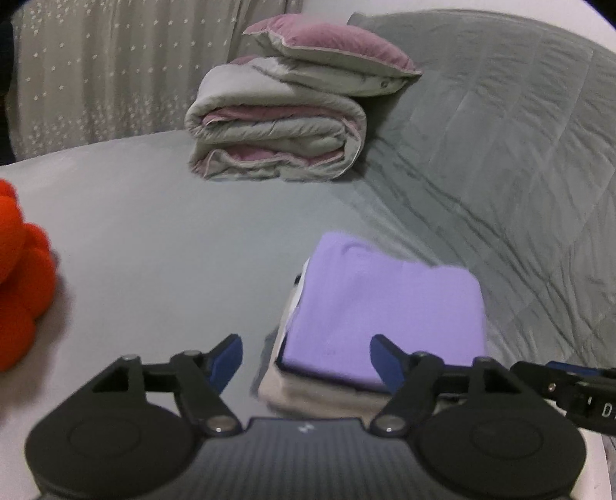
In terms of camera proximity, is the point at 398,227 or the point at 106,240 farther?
the point at 398,227

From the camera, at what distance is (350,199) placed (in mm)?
709

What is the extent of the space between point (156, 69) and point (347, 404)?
2176 millimetres

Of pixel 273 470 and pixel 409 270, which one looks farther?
pixel 409 270

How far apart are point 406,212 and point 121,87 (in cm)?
199.7

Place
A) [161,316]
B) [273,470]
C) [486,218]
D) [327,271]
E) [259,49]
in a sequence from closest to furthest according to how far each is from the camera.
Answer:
[273,470]
[327,271]
[161,316]
[486,218]
[259,49]

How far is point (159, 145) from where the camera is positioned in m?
0.830

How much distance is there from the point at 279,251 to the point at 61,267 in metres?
0.406

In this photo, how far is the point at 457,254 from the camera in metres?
0.587

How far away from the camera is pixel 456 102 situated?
585mm

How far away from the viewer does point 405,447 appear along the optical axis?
0.048m

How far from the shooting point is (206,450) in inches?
1.89

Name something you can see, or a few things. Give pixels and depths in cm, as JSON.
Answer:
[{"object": "grey bed sheet", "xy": [162, 239], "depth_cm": 47.1}]

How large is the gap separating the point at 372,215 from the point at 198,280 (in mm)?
442

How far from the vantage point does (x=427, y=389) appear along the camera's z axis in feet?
0.246

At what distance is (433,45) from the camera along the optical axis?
614 millimetres

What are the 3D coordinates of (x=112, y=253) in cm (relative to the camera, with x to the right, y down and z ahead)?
(-34.0, -3.1, 42.2)

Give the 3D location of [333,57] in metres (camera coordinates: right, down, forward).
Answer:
(0.071, -0.558, 0.601)
